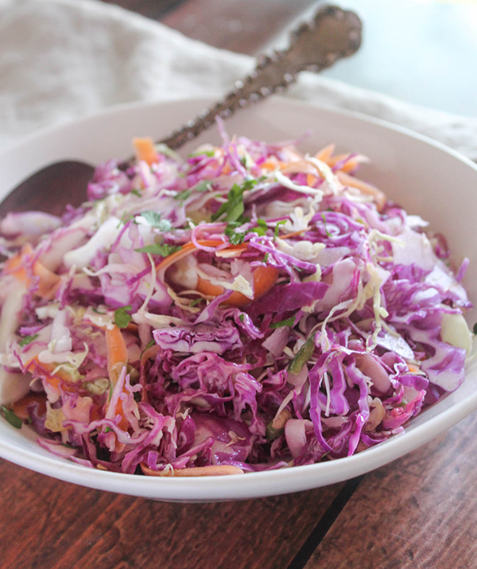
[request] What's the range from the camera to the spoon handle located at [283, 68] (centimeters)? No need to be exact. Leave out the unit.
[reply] 48
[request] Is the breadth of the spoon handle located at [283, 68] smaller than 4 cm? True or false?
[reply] True
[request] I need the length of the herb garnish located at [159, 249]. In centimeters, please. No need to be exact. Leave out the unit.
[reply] 2
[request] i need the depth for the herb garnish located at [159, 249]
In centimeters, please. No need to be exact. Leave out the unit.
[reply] 35
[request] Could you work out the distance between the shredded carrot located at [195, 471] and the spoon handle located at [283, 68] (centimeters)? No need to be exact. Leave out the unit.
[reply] 26
